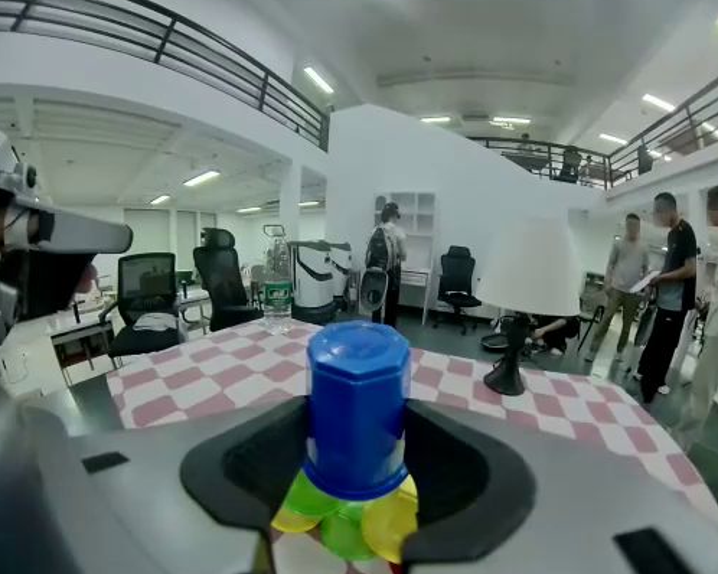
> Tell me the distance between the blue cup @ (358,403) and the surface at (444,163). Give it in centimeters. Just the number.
372.6
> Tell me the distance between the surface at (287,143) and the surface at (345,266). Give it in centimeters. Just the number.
208.7
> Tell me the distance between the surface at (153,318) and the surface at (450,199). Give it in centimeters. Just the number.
374.5
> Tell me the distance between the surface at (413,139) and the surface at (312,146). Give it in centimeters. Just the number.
166.8
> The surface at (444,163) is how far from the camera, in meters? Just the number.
2.979
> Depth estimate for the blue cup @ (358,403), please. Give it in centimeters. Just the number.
7.1
